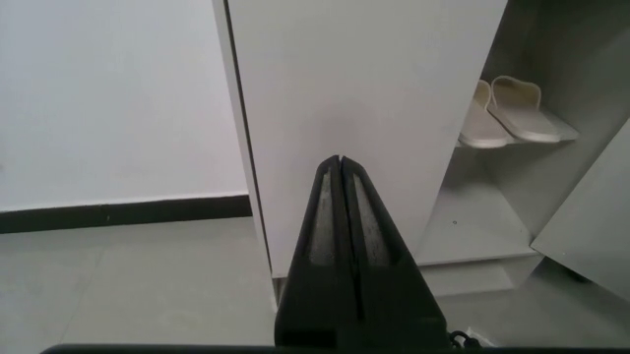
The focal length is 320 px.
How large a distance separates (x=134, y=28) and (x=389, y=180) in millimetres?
445

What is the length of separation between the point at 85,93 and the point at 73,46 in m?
0.081

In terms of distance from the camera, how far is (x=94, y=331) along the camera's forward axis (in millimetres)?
591

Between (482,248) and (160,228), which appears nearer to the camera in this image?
(482,248)

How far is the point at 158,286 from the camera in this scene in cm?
65.4

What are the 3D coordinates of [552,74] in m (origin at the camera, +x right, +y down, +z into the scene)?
(0.379, -0.170, 0.509)

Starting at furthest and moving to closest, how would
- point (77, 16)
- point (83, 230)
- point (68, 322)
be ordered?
point (83, 230)
point (68, 322)
point (77, 16)

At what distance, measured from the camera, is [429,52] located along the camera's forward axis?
0.283 meters

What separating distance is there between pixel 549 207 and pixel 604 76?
0.209 m

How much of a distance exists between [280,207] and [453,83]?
0.756ft

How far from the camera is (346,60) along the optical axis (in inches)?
10.97

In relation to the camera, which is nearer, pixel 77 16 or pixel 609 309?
pixel 77 16

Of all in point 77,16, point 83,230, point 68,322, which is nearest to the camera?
point 77,16

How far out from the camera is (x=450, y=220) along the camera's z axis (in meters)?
0.607

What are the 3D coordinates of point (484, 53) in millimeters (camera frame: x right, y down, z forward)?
(155, -116, 291)

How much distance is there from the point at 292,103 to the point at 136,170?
512mm

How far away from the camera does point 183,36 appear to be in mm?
506

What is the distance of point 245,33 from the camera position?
0.251 m

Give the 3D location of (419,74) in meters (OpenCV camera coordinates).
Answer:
(0.098, -0.099, 0.297)

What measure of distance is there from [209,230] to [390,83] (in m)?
0.587

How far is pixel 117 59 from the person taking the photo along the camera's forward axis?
1.702 feet

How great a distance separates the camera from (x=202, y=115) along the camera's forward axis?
60.1cm
